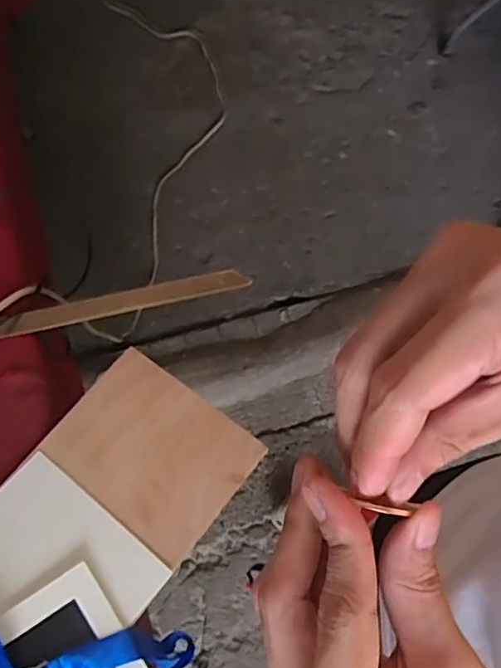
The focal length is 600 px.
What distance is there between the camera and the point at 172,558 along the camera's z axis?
0.593m

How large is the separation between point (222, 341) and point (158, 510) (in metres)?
0.897

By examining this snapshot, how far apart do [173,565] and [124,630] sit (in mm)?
76

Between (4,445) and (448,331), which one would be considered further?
(4,445)

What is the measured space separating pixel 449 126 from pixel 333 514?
5.797 ft

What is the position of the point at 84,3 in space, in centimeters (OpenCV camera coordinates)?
(-47.3, -92.6, 179.6)

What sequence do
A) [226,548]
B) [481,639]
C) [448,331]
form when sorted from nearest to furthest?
[448,331] < [481,639] < [226,548]

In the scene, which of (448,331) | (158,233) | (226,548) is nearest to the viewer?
(448,331)

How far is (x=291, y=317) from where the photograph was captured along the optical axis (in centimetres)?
149.6

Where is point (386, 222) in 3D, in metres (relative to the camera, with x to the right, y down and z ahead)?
(0.359, -0.285, 1.611)

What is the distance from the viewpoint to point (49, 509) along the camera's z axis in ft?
1.996

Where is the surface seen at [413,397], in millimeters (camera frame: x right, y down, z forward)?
(49, 20, 179)

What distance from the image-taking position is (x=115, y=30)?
6.062 ft

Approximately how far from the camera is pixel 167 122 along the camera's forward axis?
1.795 m

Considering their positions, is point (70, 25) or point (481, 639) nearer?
point (481, 639)

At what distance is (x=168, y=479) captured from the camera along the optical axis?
24.56 inches

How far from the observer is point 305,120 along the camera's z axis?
178.3 cm

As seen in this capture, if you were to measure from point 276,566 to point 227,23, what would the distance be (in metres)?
1.894

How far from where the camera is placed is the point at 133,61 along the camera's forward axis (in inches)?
71.22

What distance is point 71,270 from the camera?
0.962 m

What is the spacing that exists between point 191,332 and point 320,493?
1.309 m

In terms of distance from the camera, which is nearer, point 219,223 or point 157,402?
point 157,402

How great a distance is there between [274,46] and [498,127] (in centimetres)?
70.6
